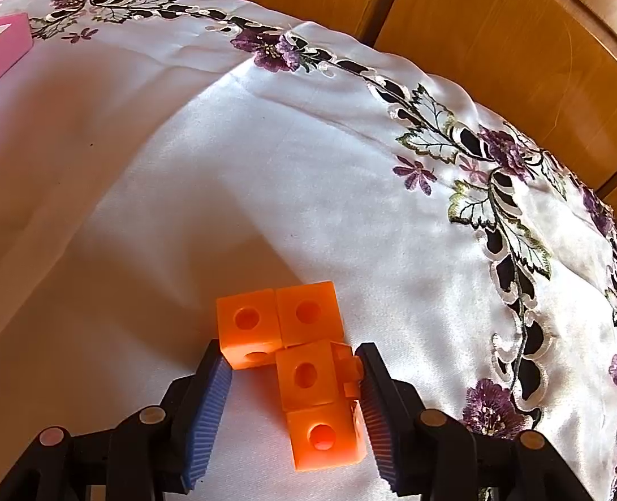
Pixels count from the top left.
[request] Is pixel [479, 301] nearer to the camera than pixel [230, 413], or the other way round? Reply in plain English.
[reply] Pretty sure it's pixel [230, 413].
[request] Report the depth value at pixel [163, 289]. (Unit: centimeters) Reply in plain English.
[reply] 12.2 centimeters from the camera.
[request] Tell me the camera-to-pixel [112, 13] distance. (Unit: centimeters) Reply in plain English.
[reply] Its depth is about 21.2 centimeters.
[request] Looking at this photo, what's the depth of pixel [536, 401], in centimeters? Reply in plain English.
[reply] Roughly 14.4 centimeters from the viewpoint.
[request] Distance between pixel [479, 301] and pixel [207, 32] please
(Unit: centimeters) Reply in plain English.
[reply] roughly 26.3 centimeters
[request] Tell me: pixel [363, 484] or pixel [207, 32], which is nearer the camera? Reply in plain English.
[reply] Pixel [363, 484], by the look of it.
